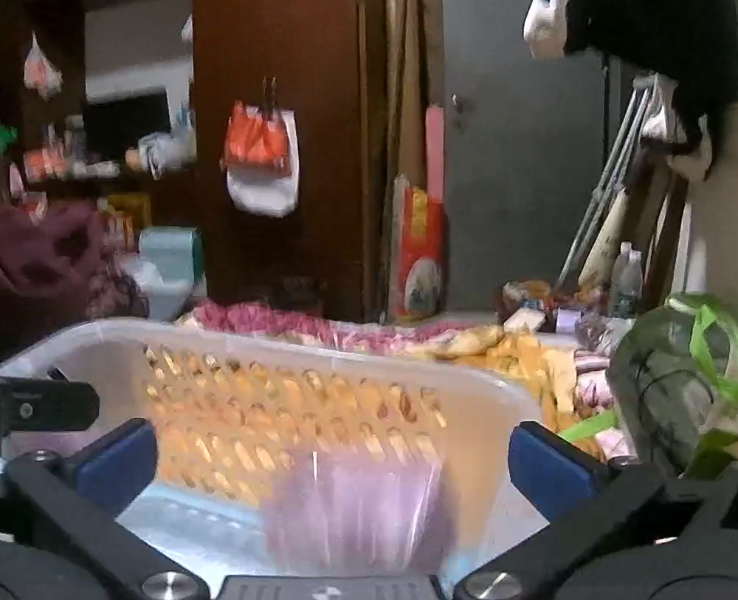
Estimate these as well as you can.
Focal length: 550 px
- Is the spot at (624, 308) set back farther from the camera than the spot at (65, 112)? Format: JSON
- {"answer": false}
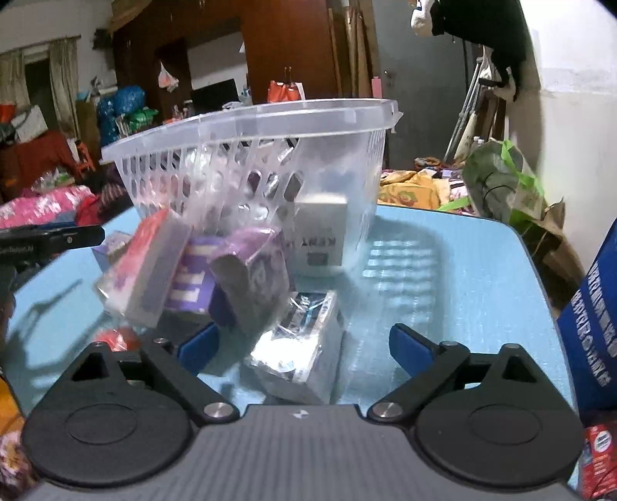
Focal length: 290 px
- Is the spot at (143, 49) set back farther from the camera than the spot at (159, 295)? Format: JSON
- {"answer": true}
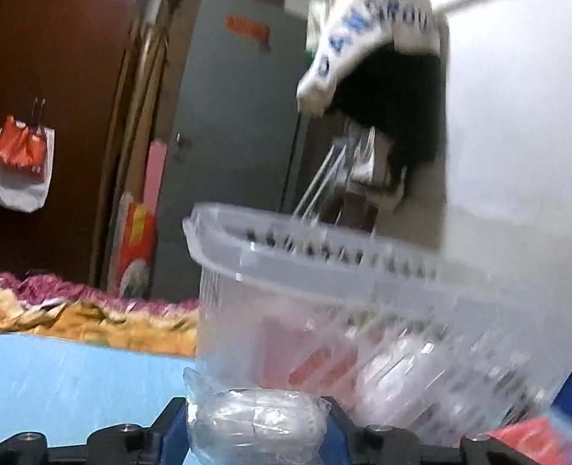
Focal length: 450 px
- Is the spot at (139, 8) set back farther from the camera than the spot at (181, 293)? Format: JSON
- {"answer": false}
